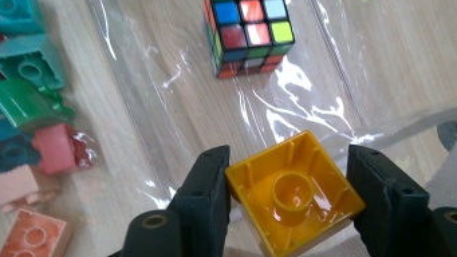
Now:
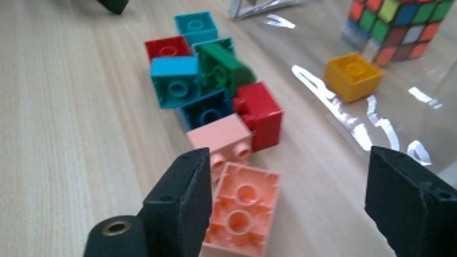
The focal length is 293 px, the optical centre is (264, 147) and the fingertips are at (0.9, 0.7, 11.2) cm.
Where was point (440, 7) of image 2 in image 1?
[275, 48]
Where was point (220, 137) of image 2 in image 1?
[9, 190]
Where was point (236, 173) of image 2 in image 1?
[27, 218]
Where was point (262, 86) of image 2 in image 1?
[60, 133]
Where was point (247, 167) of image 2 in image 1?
[36, 215]
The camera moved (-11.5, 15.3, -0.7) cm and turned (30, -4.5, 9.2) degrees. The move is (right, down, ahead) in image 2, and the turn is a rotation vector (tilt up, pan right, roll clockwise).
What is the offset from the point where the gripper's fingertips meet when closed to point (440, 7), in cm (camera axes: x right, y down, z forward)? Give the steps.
In image 1: (275, 48)
Lens distortion: small
With the camera's turn undone = (275, 48) rotated by (-30, 4.5, -9.2) degrees = (295, 203)
Disparity in y = 203 - 7 = 196 px
Pixels from centre = 203 - 147 = 56 px
Depth = (focal length * move down - pixels from centre * move ahead) / disparity = (293 * 15.3 - 56 * (-0.7)) / 196 = (4482.9 - (-39.2)) / 196 = 4522.1 / 196 = 23.1 cm
Right of the camera ~ 14.0 cm
Down from the camera ~ -11.2 cm
Offset = (right, down, depth) - fingertips = (14.0, -11.2, 23.1) - (0.9, 0.7, 11.2) = (13.1, -11.9, 11.9) cm
Between the fingers? no
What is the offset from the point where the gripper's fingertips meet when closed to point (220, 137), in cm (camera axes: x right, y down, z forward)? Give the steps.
In image 1: (9, 190)
Lens distortion: small
With the camera's turn undone = (9, 190) rotated by (-30, 4.5, -9.2) degrees = (6, 421)
Disparity in y = 421 - 137 = 284 px
Pixels from centre = 421 - 147 = 274 px
Depth = (focal length * move down - pixels from centre * move ahead) / disparity = (293 * 15.3 - 274 * (-0.7)) / 284 = (4482.9 - (-191.8)) / 284 = 4674.7 / 284 = 16.5 cm
Right of the camera = (x - centre x) * depth / focal length = (220 - 264) * 16.5 / 293 = -2.5 cm
Down from the camera = (y - centre y) * depth / focal length = (137 - 147) * 16.5 / 293 = -0.6 cm
Offset = (right, down, depth) - fingertips = (-2.5, -0.6, 16.5) - (0.9, 0.7, 11.2) = (-3.4, -1.3, 5.3) cm
Between the fingers? no
